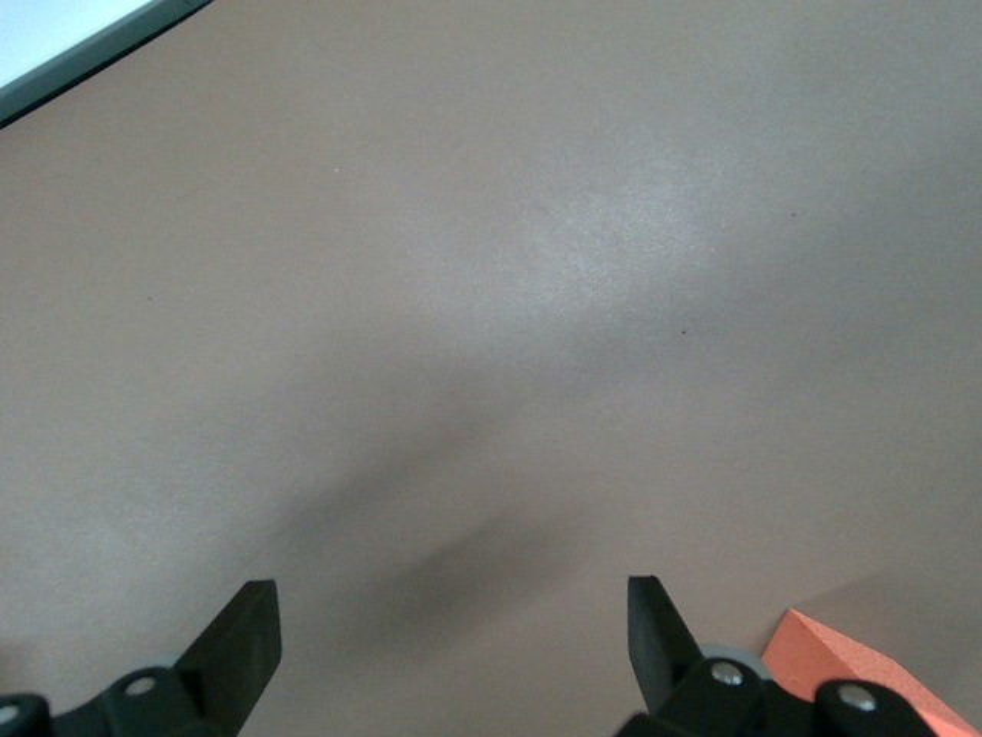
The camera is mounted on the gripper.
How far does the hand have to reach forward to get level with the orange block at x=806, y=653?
Approximately 4 in.

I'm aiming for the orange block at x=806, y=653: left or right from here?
The answer is right.

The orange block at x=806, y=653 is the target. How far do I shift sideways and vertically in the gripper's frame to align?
You'd move 6 in to the right and 3 in down.

